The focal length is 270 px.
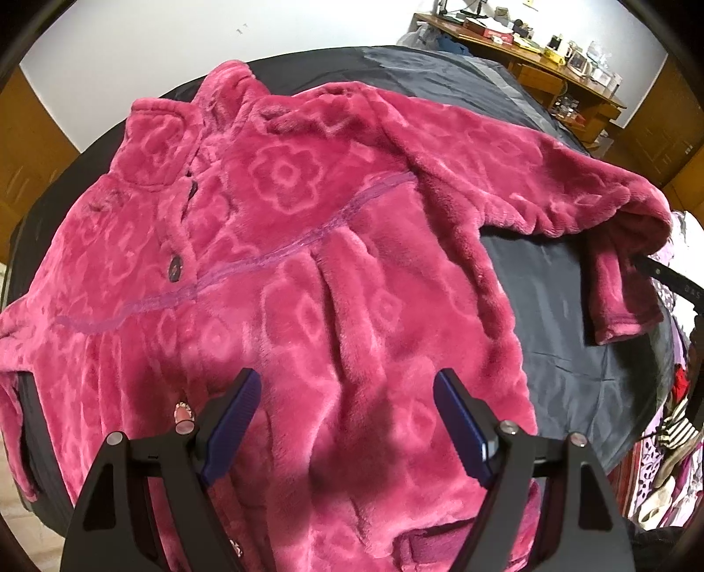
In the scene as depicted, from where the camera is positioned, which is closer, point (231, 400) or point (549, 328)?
point (231, 400)

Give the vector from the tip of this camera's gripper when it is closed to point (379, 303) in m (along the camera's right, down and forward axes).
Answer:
(0.018, -0.032, 0.025)

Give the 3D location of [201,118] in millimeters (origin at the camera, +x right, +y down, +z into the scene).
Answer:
(-140, -171, 189)

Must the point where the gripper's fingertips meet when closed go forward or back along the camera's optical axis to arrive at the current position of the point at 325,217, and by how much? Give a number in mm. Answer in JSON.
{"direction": "forward", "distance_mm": 43}

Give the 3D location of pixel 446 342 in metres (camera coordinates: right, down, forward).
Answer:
(0.056, 0.025, 0.148)

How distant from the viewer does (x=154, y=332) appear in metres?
0.141

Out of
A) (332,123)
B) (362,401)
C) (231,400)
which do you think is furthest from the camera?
(332,123)

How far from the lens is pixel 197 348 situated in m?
0.138

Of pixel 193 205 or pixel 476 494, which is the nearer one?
pixel 476 494

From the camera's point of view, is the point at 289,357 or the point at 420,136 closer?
the point at 289,357

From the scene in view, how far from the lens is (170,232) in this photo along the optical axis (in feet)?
0.508

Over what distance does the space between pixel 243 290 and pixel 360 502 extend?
13.9 centimetres

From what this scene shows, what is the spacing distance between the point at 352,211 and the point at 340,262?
0.127 feet

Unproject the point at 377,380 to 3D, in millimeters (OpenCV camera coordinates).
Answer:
(15, 43, 137)

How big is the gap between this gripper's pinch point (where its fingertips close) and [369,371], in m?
0.014

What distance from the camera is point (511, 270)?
0.179m

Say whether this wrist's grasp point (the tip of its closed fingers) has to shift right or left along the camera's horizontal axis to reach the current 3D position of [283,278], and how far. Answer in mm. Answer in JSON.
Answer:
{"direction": "left", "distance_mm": 38}

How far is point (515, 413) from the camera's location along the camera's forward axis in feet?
0.412

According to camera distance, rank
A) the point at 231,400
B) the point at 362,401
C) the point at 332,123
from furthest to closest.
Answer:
the point at 332,123 → the point at 362,401 → the point at 231,400

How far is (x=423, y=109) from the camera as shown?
211 millimetres

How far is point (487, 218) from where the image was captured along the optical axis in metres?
0.164

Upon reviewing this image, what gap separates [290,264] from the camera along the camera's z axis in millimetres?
162

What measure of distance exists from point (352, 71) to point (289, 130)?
0.585 ft

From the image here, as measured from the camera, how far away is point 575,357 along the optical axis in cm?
15.8

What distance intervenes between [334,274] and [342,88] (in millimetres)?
185

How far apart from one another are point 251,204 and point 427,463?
0.655 ft

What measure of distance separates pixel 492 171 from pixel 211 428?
0.251m
